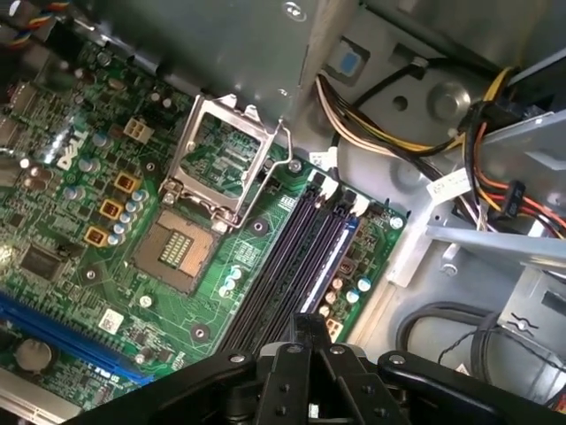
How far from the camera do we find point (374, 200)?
8.53 inches

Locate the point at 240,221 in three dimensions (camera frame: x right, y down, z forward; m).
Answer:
(-0.026, 0.003, 0.213)

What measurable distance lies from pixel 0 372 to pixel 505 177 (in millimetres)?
318

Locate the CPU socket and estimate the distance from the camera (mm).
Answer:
[222, 169], 213 mm

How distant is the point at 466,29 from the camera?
19.7 centimetres

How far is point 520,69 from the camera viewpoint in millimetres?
191

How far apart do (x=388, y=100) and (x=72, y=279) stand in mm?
228

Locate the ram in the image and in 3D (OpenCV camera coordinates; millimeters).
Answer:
(336, 251), at (30, 19, 198)

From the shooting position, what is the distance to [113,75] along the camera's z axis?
0.687 ft

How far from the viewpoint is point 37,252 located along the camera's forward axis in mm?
207

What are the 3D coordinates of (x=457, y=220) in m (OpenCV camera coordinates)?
(0.112, 0.002, 0.223)

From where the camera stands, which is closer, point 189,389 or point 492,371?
point 189,389

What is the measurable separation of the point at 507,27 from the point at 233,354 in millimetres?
204

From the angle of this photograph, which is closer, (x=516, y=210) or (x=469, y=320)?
(x=516, y=210)

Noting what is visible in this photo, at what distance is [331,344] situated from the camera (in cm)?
12.4

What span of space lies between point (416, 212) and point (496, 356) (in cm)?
11.2

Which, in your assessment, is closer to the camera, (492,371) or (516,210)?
(516,210)

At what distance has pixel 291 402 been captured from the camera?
0.269ft

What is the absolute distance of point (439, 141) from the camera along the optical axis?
229mm
